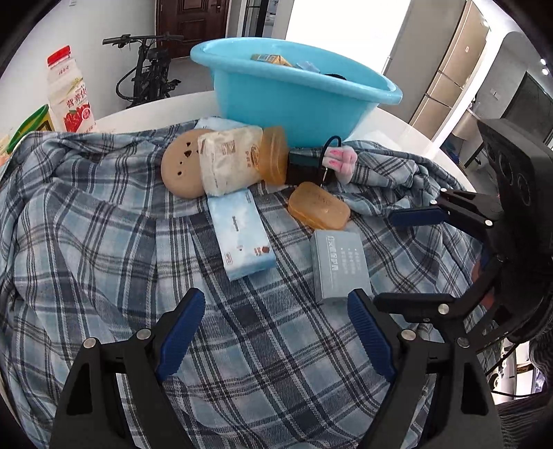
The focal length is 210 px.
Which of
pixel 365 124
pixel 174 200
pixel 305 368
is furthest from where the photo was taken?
pixel 365 124

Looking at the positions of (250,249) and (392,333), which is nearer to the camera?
(392,333)

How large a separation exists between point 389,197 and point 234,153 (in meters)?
0.20

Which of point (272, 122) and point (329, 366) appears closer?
point (329, 366)

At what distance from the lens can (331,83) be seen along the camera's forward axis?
145 millimetres

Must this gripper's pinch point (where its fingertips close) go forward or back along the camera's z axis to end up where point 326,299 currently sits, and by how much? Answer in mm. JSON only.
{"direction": "forward", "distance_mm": 30}

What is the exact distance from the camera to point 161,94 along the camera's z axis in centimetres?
125.1

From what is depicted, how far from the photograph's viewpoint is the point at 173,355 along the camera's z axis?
6.8 cm

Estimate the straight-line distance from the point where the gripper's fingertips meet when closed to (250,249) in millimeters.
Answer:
45

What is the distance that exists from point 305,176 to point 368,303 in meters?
0.16

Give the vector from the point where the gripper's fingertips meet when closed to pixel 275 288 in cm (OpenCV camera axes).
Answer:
(0.0, 1.1, 4.3)

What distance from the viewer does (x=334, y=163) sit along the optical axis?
211mm

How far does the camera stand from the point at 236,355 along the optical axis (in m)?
0.14

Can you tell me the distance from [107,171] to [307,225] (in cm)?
23.1

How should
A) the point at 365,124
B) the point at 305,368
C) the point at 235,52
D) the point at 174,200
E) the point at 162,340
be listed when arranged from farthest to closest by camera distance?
the point at 365,124, the point at 235,52, the point at 174,200, the point at 305,368, the point at 162,340

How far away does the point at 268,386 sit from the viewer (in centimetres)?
13.1

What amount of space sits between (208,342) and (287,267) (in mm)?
92

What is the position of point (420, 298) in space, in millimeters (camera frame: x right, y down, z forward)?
(88, 40, 104)

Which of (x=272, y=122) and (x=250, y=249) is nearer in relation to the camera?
(x=250, y=249)

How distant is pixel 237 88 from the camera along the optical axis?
0.19 m

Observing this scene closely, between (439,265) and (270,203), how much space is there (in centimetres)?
20.6

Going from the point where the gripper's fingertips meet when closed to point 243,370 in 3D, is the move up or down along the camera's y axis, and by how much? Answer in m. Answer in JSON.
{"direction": "down", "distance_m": 0.068}

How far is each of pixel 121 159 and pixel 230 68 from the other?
15.6cm

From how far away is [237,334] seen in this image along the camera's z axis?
0.485 ft

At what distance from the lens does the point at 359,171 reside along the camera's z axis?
23.6 cm

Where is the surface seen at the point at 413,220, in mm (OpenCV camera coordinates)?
(129, -12, 169)

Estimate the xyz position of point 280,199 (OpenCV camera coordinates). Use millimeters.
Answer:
(4, -36, 223)
